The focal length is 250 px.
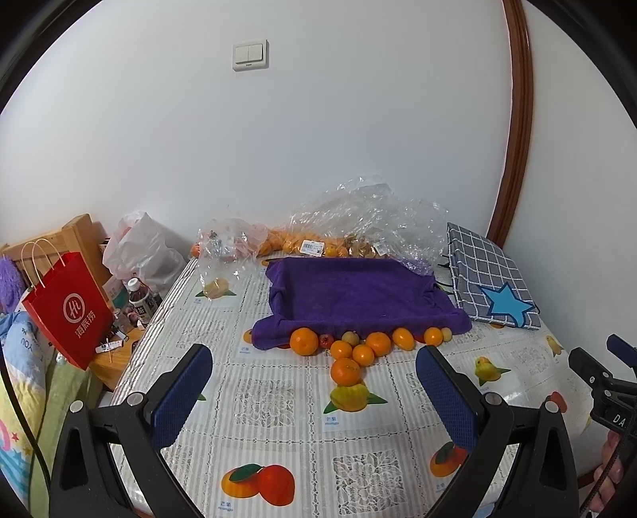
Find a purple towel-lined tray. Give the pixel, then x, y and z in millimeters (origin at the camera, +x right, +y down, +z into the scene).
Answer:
(350, 293), at (73, 35, 493)

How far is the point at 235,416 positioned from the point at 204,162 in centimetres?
61.2

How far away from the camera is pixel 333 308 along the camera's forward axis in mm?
453

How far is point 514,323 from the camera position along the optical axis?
0.389 meters

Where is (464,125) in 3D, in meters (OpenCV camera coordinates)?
(0.435, -0.438, 0.511)

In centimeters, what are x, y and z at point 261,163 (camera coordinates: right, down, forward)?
(-14.1, -29.7, 58.8)

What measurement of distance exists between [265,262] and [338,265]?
175mm

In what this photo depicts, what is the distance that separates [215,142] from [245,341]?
51.1cm

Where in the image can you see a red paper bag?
(68, 307)

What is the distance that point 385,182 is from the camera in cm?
62.8

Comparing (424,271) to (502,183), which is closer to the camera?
(424,271)

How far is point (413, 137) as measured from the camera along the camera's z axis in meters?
0.549

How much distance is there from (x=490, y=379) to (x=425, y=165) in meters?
0.568

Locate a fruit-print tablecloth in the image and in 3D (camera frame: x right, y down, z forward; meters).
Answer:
(279, 403), at (-0.047, 0.165, 0.287)

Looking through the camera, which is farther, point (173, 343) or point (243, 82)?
point (243, 82)

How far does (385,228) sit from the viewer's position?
1.930 ft

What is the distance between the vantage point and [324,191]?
24.95 inches

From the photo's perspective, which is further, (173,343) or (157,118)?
(157,118)

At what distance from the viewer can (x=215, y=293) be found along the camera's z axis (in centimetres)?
46.3

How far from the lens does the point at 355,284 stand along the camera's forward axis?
20.54 inches
